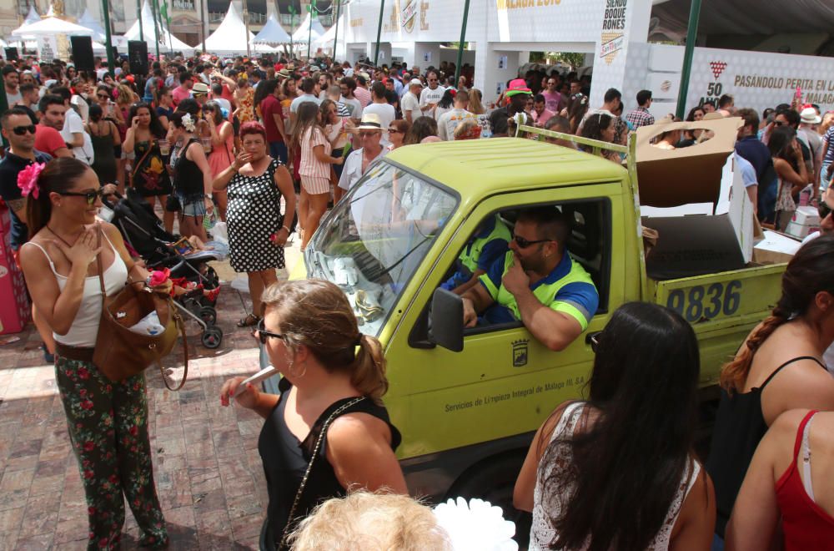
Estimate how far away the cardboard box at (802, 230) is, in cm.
646.5
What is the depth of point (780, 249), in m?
4.289
